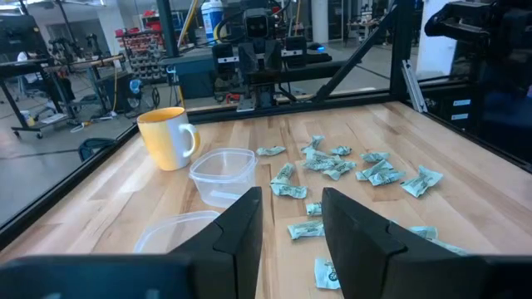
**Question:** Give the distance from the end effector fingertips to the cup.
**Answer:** 11.8 in

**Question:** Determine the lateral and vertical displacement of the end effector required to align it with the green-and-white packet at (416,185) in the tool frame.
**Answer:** 6.0 in right, 3.2 in down

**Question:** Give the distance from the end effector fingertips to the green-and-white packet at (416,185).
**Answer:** 9.6 in

